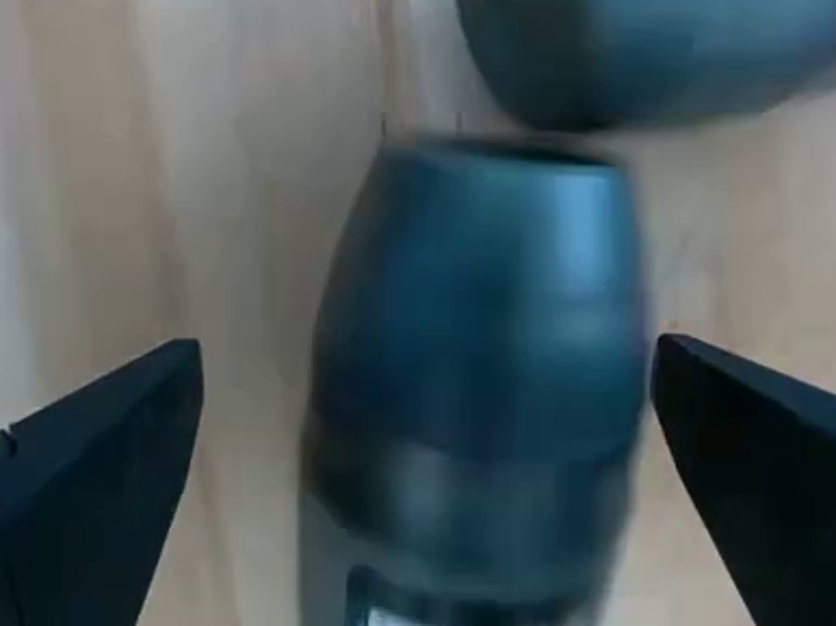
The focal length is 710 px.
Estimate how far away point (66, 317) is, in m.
0.118
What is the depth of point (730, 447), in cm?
8.8
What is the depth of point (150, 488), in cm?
8.7
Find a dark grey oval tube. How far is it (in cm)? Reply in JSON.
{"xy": [475, 399], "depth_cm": 7.7}
